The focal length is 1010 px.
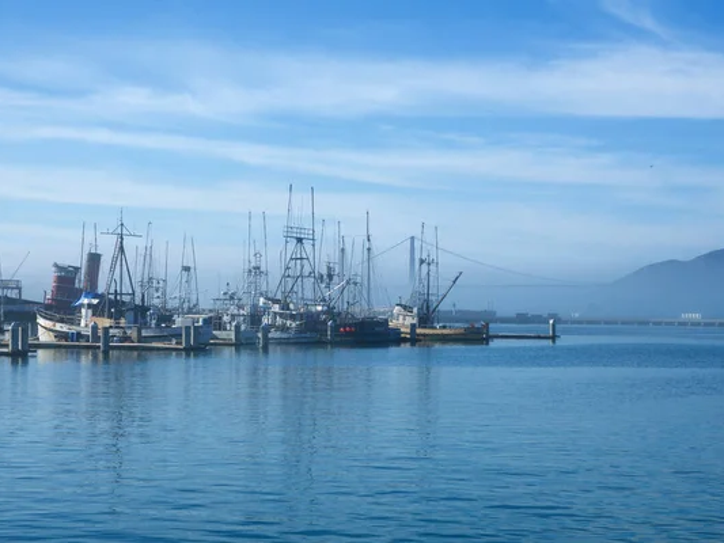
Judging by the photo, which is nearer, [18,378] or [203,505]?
[203,505]

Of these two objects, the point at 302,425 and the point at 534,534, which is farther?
the point at 302,425

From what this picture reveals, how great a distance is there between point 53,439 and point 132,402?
10.9 metres

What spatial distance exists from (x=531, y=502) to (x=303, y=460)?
727 centimetres

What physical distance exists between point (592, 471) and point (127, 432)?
1460cm

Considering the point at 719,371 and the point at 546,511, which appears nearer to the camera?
the point at 546,511

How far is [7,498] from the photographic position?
21838 mm

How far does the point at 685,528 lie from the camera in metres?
19.8

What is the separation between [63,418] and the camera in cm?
3535

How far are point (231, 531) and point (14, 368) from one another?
45.4m

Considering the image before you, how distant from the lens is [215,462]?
26.2m

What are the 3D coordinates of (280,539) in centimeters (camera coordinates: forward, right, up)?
(1878, -151, -496)

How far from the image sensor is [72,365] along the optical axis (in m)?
64.3

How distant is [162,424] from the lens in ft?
111

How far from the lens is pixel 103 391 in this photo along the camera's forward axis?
45.9 meters

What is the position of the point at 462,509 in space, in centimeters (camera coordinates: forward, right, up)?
(2103, 209, -495)

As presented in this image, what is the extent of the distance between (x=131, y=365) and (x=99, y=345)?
16.7 meters

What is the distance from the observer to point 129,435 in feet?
102

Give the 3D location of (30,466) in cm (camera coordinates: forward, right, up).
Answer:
(2549, -828, -487)

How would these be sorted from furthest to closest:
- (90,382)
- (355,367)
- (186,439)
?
(355,367) > (90,382) > (186,439)

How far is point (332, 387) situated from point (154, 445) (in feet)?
68.9

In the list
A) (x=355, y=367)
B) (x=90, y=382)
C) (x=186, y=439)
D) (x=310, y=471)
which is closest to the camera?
(x=310, y=471)

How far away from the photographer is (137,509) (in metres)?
20.9
